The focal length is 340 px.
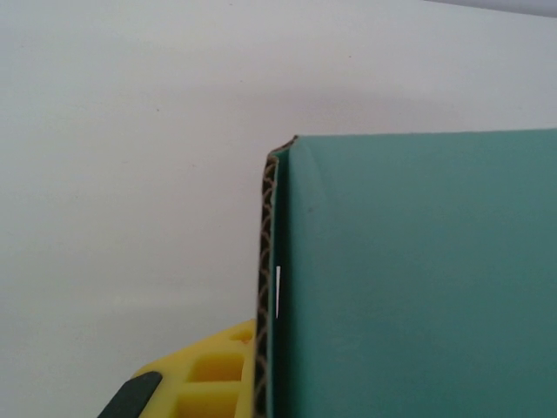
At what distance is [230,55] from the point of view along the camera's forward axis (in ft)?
1.022

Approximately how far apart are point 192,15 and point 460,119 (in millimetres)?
276

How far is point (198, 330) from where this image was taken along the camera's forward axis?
0.697 ft

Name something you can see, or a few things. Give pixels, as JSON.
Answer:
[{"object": "box", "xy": [418, 279]}]

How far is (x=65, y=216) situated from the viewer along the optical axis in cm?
22.8

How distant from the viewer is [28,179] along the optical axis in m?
0.234

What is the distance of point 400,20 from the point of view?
0.373 metres

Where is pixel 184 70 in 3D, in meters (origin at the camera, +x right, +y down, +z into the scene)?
(-0.079, -0.120, 0.295)

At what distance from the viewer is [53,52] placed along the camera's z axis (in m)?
0.281

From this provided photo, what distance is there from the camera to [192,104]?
0.282 m

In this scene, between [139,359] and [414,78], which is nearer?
[139,359]

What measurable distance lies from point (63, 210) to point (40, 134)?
6.6 cm

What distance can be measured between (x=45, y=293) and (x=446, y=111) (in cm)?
35.8

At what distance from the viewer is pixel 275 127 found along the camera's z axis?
28.6 centimetres

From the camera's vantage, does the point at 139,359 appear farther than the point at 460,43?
No

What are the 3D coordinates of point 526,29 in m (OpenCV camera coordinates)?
(0.301, -0.215, 0.405)

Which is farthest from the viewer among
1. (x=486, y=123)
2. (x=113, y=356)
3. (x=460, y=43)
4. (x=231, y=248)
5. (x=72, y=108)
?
(x=460, y=43)

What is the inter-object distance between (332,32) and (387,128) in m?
0.123
